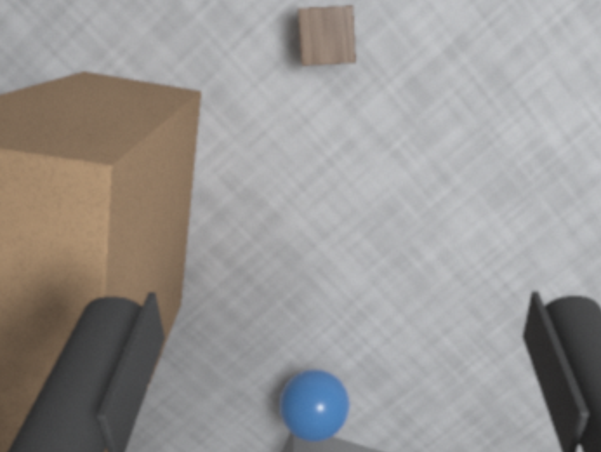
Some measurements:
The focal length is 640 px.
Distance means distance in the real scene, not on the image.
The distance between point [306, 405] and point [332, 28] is 8.2 in.
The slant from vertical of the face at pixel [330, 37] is 90°.
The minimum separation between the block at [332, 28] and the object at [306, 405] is 7.0 in.
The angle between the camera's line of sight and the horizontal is 72°.
